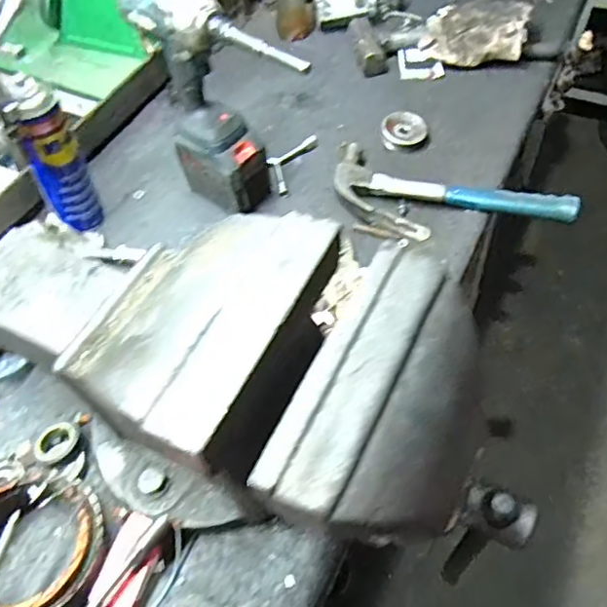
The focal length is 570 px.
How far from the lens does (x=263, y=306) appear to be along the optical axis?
1.291 ft

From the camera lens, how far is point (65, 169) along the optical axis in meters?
0.703

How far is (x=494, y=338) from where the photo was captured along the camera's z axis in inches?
59.01

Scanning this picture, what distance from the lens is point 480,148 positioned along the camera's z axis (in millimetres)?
809

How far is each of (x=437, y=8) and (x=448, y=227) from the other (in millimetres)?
463

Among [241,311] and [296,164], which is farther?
[296,164]

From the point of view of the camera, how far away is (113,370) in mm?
408

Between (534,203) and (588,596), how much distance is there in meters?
0.882

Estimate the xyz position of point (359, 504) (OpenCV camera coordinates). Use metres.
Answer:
(0.032, 0.115, 0.325)

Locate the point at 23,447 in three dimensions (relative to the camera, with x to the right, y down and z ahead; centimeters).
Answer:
(-30.0, 15.5, 62.1)

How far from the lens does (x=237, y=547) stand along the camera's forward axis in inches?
21.51

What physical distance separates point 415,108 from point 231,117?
316 millimetres

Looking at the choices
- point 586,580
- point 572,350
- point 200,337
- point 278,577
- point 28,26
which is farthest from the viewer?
point 572,350

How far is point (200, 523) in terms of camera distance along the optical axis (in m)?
0.543

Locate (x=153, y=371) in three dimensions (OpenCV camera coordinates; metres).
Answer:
(-0.100, 0.046, 0.386)

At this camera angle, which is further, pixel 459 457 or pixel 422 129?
pixel 422 129

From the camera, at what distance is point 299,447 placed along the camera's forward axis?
0.338 metres

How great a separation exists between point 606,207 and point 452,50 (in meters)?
1.066

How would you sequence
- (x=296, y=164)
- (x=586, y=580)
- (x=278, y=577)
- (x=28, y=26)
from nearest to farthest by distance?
(x=278, y=577), (x=296, y=164), (x=28, y=26), (x=586, y=580)

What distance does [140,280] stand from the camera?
0.522 meters

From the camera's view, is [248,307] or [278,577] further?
[278,577]

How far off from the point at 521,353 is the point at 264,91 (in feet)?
3.196

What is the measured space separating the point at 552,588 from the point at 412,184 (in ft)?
3.029
